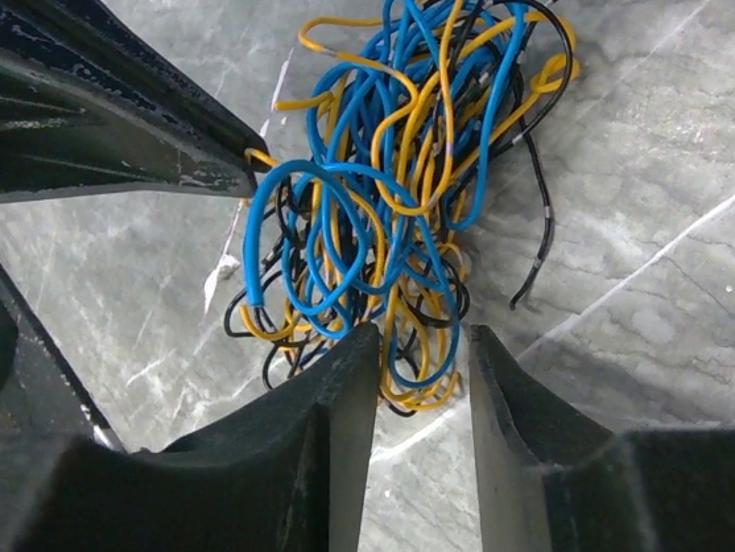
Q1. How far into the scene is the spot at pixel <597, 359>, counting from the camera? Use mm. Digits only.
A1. 140

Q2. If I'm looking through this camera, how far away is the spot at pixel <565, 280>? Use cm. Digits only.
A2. 14.4

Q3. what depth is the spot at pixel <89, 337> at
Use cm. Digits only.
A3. 32.8

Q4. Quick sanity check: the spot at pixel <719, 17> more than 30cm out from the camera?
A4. no

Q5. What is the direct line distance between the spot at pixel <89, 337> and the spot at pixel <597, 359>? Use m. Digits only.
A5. 0.278

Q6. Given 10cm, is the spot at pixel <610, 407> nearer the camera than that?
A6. no

